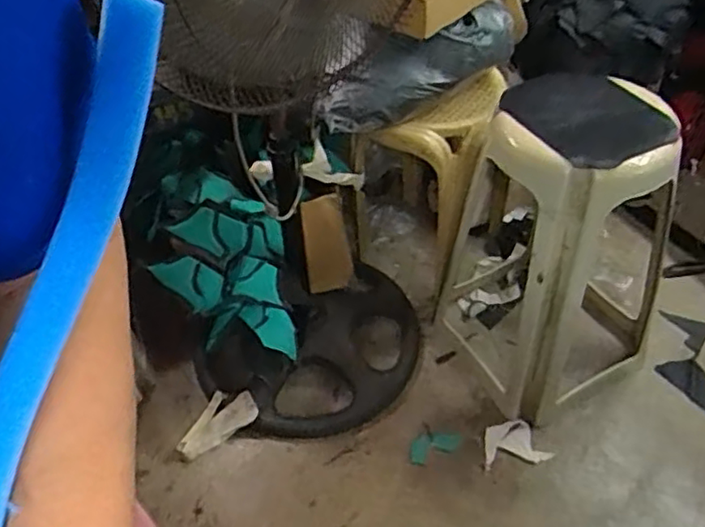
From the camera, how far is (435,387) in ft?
4.217

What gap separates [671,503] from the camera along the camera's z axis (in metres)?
1.126

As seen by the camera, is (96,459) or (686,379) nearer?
(96,459)

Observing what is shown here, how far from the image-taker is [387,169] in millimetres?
1622

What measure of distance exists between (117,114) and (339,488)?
1.048 m

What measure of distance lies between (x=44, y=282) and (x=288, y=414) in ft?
3.463

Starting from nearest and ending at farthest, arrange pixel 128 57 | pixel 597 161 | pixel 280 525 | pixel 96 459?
pixel 128 57 → pixel 96 459 → pixel 597 161 → pixel 280 525

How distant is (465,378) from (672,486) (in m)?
0.404

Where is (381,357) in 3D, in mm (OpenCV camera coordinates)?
(59, 194, 1337)

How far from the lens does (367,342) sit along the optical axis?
4.455ft

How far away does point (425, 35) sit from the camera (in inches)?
41.55

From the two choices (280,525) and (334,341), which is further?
(334,341)

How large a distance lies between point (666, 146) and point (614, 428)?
0.570 m

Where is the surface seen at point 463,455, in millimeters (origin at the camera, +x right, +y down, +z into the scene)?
(205, 354, 1191)

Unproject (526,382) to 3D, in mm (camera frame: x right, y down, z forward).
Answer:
(320, 220, 1192)

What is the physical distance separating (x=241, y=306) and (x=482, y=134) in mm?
541

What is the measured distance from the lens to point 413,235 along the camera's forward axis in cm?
155.2

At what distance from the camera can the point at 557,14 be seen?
1.264 m

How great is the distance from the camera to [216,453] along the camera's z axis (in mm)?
1216

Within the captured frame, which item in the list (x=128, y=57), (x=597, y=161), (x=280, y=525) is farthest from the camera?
(x=280, y=525)

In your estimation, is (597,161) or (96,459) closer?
(96,459)

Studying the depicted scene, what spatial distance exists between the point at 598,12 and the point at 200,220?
33.26 inches

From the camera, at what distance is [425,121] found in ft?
3.790
